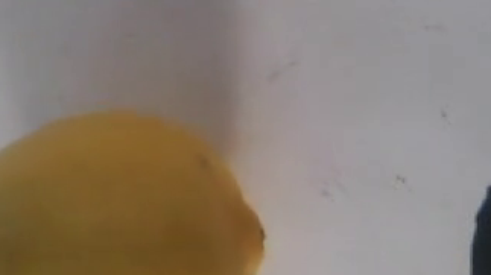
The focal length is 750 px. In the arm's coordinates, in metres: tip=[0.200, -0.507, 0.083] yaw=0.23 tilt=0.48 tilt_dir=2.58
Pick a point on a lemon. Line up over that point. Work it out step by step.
Lemon: pixel (91, 271)
Where the gripper would land: (207, 234)
Error right in the picture ~ -0.016 m
Error up in the picture ~ -0.004 m
Picture right, in the arm's axes = (cos(yaw), sin(yaw)) = (cos(0.23), sin(0.23)) = (0.974, 0.228)
Picture up, in the arm's axes = (-sin(yaw), cos(yaw)) = (-0.228, 0.974)
Move = error right * picture right + error up * picture up = -0.016 * (0.974, 0.228) + (-0.004) * (-0.228, 0.974) = (-0.015, -0.008) m
Target = tip + move = (0.200, -0.507) + (-0.015, -0.008) = (0.185, -0.515) m
Distance to move = sqrt((-0.015)**2 + (-0.008)**2) = 0.017 m
Lined up before moving (within 0.02 m)? 0.017 < 0.02, so yes
